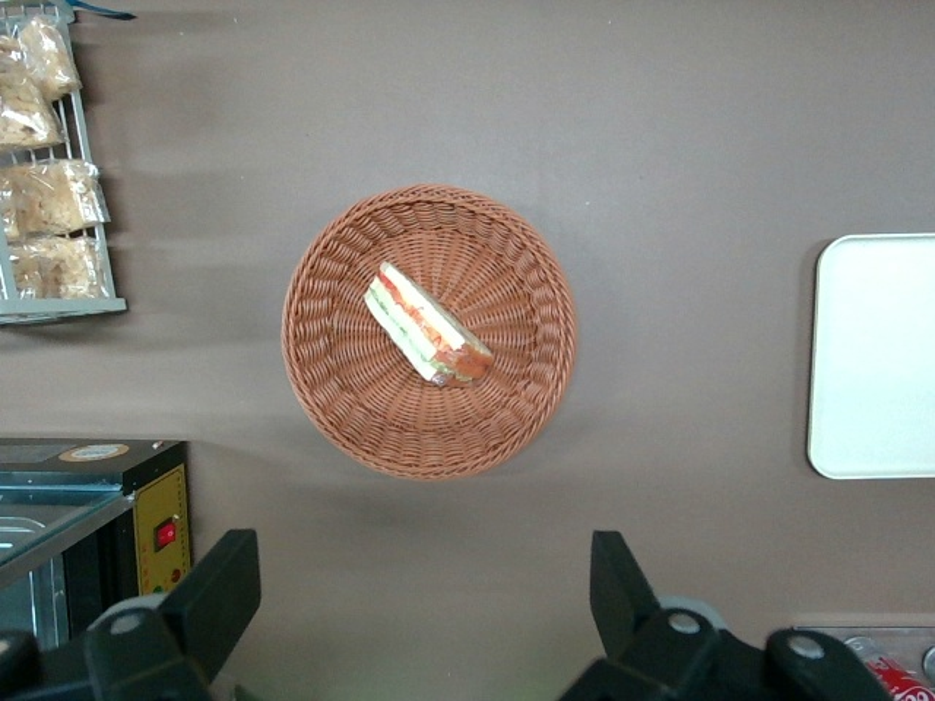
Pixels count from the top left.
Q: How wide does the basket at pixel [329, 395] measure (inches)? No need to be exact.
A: ~11 inches.
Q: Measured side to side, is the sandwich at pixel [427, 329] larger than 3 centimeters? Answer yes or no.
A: Yes.
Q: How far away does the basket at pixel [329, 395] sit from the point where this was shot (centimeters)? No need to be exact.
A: ~59 centimeters.
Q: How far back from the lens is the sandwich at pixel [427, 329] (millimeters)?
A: ~506 millimeters.
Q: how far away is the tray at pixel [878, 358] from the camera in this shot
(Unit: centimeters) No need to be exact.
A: ~61 centimeters.
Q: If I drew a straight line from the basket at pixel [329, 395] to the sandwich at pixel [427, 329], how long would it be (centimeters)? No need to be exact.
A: ~16 centimeters.
